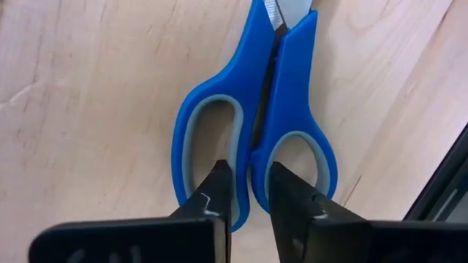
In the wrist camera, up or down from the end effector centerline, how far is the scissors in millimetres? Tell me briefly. A correction of 50 mm up.
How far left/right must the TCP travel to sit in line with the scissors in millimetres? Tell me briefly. Best guess: 2 mm right.
